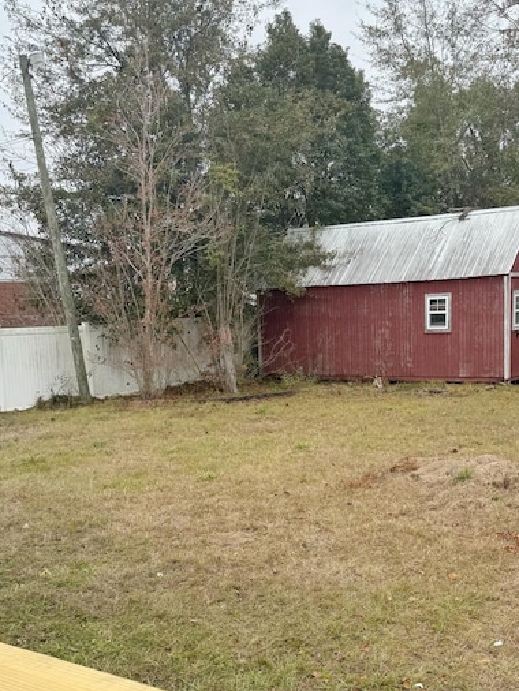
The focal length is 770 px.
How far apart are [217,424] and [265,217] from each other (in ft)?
26.6

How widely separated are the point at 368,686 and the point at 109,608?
1795 mm

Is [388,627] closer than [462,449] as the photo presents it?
Yes

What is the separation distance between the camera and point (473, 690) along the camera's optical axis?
3400 millimetres

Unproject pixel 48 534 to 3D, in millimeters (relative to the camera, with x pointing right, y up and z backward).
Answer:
(-1717, -1543, -6204)

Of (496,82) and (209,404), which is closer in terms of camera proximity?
(209,404)

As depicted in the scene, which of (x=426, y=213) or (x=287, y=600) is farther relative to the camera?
(x=426, y=213)

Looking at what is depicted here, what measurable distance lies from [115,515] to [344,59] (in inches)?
722

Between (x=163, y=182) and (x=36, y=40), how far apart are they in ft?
15.1

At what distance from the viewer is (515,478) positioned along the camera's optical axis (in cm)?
697

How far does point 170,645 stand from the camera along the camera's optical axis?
13.1 ft

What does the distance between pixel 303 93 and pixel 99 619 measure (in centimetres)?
1729

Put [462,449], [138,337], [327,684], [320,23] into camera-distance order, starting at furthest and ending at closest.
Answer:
[320,23], [138,337], [462,449], [327,684]

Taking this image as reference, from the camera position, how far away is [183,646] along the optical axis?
3979 mm

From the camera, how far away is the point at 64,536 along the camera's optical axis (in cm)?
616

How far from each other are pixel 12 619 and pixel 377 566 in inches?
92.6

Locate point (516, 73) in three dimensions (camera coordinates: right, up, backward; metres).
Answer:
(8.47, 8.85, -26.05)

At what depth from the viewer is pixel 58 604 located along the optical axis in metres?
4.63

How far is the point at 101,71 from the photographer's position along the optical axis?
1817cm

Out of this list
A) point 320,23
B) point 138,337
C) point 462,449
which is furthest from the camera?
point 320,23

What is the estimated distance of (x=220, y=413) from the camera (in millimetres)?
13509

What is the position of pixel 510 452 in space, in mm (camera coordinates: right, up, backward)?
(2912, -1243, -8722)

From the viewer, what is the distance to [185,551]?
5633 mm
